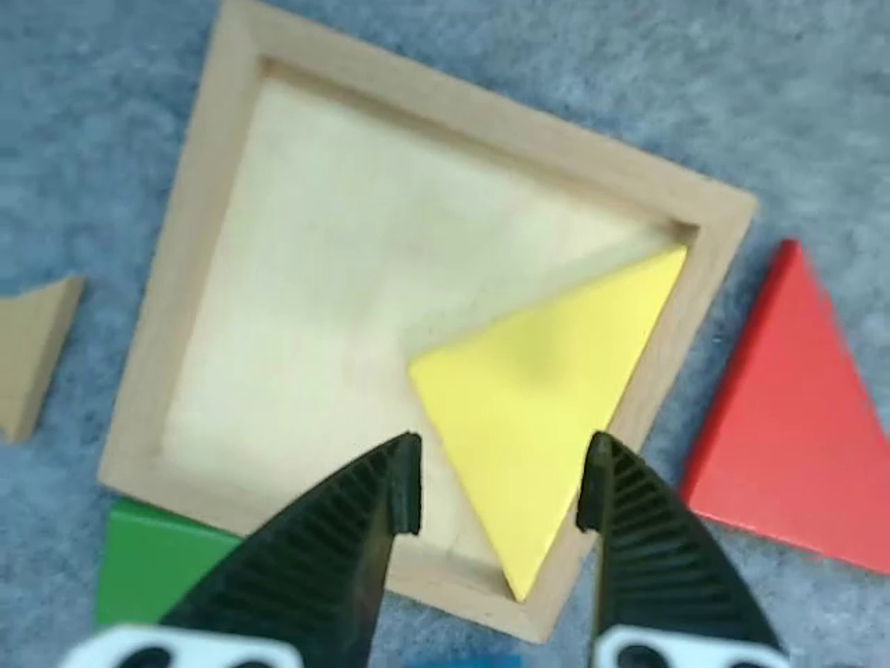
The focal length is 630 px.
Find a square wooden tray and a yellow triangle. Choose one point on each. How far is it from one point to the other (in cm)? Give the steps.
Square wooden tray: pixel (369, 205), depth: about 14.5 cm
Yellow triangle: pixel (518, 395), depth: about 14.5 cm
Offset in the image plane: about 5.6 cm
Depth offset = 14.5 - 14.5 = 0.0 cm
Distance = sqrt(offset in the image plane^2 + depth offset^2) = sqrt(5.6^2 + 0.0^2) = 5.6 cm
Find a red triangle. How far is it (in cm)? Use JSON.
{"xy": [789, 462], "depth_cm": 14.6}
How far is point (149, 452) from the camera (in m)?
0.154
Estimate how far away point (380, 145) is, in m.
0.142
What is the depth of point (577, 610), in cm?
16.6
